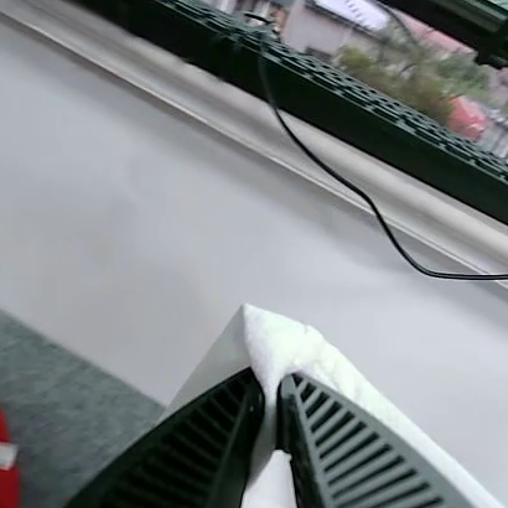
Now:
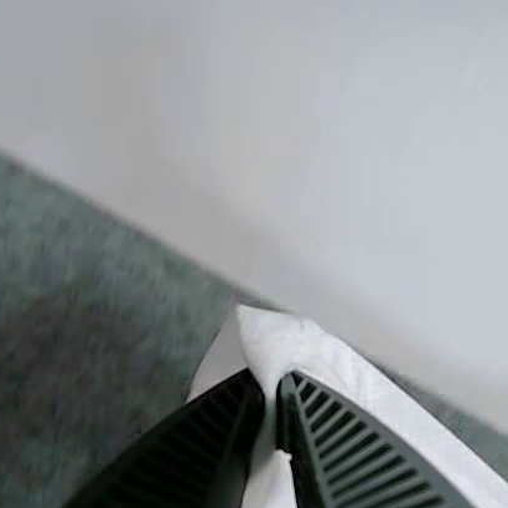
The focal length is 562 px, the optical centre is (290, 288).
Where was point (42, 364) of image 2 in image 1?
hidden
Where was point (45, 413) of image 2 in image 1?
out of view
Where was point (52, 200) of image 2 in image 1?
[98, 401]
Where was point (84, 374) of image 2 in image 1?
hidden
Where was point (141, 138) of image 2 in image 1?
[149, 364]
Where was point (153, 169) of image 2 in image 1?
[154, 381]
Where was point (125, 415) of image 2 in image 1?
out of view
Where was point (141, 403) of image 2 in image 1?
out of view
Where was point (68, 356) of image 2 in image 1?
hidden
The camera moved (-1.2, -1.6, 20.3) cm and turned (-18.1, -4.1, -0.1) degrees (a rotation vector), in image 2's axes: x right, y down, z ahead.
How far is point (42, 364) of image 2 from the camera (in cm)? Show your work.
Match in image 1: hidden, so can't triangulate
Depth ≈ 20.6 cm
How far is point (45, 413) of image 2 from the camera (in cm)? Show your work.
Match in image 1: out of view, so can't triangulate
Depth ≈ 19.7 cm
